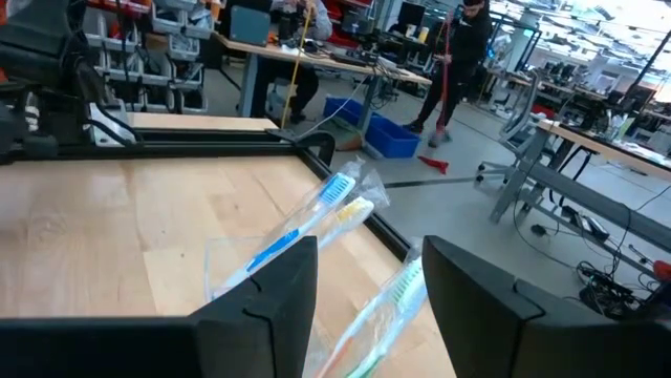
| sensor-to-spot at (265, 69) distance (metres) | 2.51 |
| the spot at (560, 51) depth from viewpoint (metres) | 4.30 |
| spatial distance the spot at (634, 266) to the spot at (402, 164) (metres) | 1.78 |
